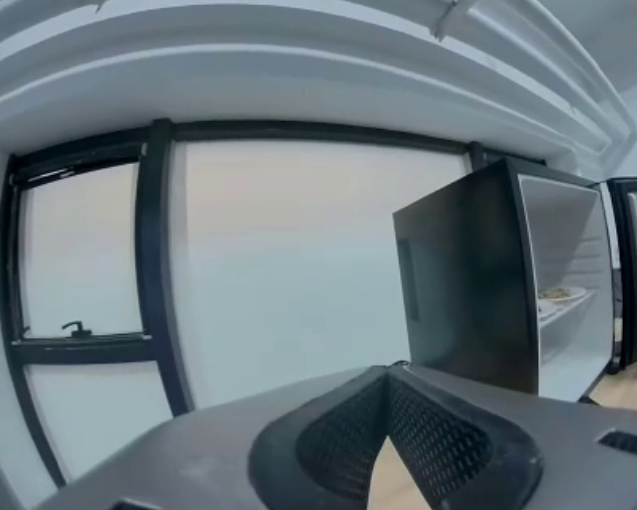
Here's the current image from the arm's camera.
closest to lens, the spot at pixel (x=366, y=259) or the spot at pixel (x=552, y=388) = the spot at pixel (x=552, y=388)
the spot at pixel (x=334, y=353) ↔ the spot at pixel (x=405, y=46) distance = 52.6 inches
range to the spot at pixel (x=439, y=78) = 34.0 inches
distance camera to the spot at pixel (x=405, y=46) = 29.9 inches
